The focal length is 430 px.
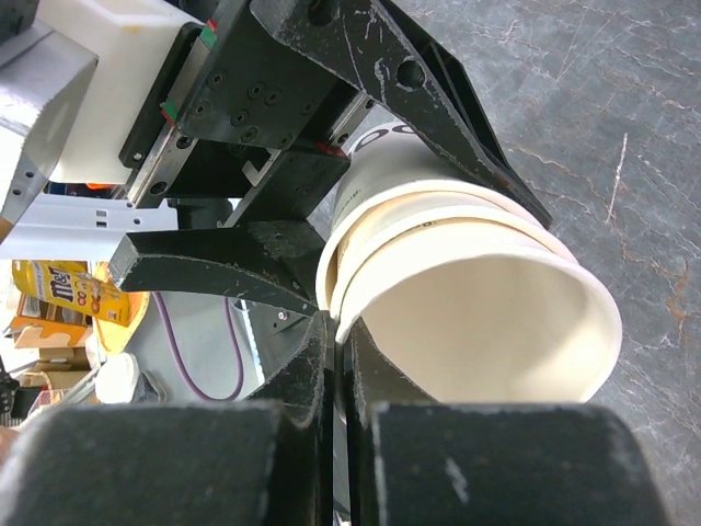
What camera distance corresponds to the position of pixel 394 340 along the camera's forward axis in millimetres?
164

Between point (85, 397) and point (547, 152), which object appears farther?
point (85, 397)

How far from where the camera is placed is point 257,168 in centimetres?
17.1

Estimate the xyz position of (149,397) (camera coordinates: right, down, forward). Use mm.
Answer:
(-321, 215, 686)

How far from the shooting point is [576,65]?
0.350 metres

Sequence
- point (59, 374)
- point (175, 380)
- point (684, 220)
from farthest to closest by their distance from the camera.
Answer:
1. point (59, 374)
2. point (175, 380)
3. point (684, 220)

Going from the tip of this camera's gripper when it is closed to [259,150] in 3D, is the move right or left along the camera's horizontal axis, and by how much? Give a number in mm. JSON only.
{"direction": "left", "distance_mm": 34}

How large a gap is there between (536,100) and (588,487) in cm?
40.0

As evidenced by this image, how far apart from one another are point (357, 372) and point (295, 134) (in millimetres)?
94

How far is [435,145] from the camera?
0.137m

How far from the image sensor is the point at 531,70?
0.373 metres

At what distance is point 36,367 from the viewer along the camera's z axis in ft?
8.108

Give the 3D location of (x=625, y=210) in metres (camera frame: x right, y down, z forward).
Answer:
(0.207, -0.040, 0.317)

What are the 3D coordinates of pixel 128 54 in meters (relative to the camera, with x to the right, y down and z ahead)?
(-0.056, -0.053, 0.107)

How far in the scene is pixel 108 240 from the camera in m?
0.381

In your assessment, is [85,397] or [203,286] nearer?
[203,286]

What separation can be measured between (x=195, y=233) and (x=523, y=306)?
0.408 feet

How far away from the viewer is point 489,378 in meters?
0.162

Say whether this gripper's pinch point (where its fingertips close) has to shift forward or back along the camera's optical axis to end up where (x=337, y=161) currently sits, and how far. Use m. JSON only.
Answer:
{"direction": "forward", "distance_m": 0.040}

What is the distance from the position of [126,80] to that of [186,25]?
2.2 centimetres

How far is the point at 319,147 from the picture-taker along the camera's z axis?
0.181 meters

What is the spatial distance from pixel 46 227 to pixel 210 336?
0.307 m

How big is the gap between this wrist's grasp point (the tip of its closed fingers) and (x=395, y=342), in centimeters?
2.7

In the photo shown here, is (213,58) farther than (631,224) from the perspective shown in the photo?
No

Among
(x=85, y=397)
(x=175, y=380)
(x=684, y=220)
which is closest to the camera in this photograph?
(x=684, y=220)

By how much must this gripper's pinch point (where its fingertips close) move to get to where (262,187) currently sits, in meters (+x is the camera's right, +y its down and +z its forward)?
(-0.033, -0.051, 0.024)

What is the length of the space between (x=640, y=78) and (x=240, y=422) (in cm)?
39.8
